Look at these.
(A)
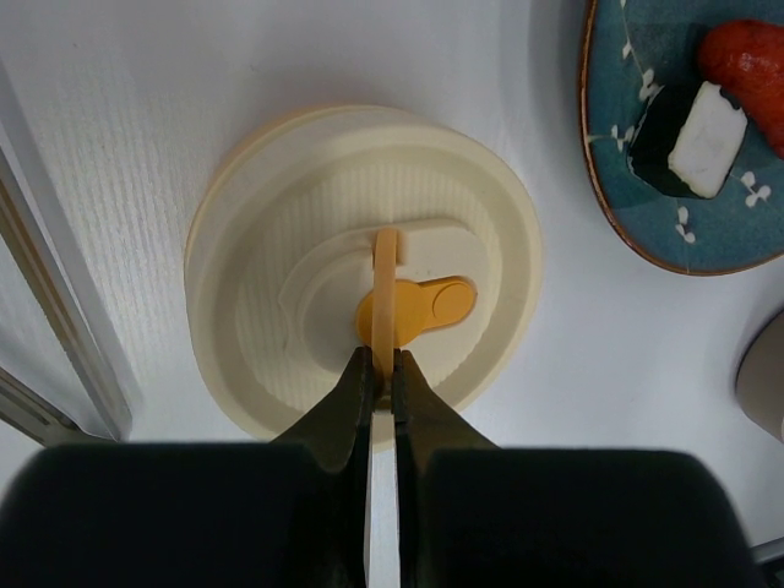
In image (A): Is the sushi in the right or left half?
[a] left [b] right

b

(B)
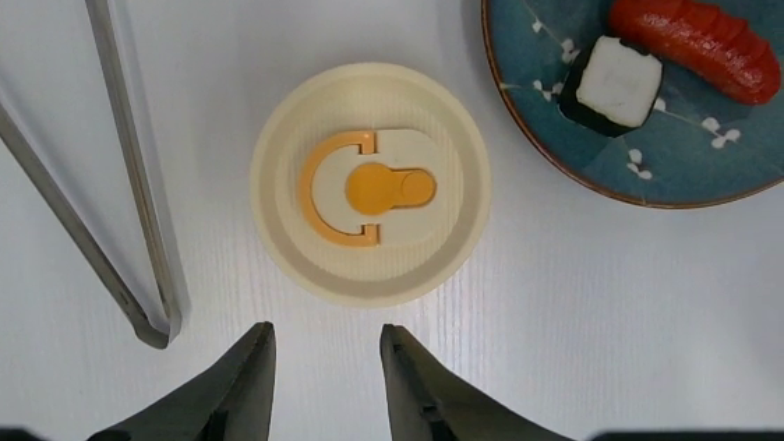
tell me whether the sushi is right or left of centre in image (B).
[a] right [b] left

a

